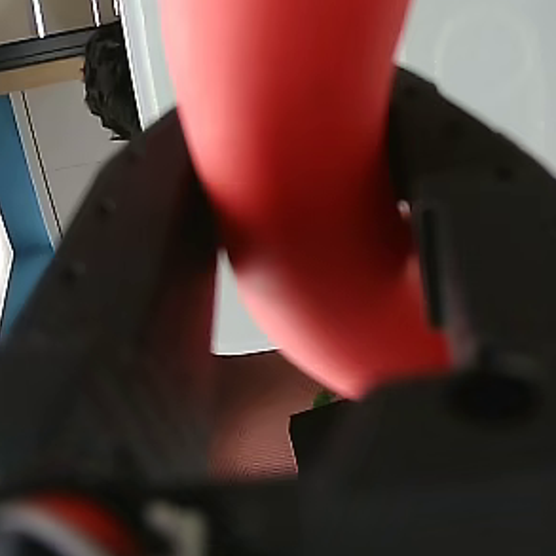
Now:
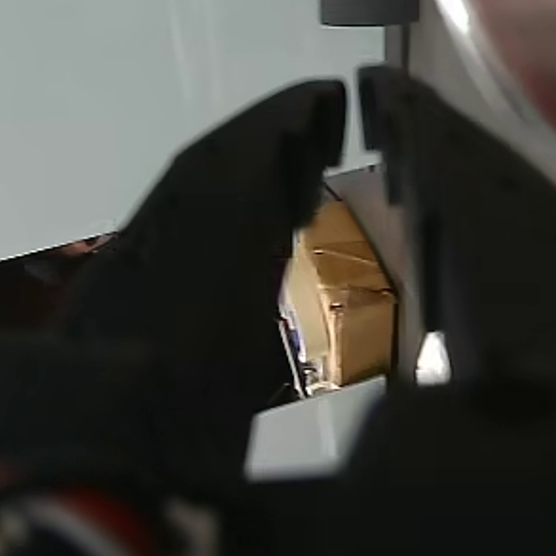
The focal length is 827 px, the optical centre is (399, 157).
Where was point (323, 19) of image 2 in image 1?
out of view
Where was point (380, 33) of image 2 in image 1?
out of view
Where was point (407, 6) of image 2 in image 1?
out of view
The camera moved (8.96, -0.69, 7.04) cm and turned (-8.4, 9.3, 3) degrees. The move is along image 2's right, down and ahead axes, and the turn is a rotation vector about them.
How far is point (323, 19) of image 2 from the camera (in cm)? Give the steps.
Match in image 1: out of view, so can't triangulate
Depth: about 53.5 cm
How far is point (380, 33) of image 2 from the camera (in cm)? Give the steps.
Match in image 1: out of view, so can't triangulate
Depth: about 56.5 cm
